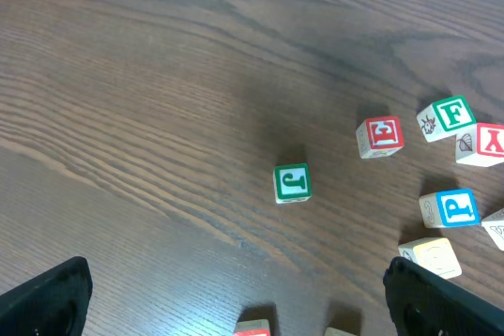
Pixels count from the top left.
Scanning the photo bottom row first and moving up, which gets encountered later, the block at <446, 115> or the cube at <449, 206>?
The block
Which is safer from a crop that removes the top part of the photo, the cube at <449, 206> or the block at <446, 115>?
The cube
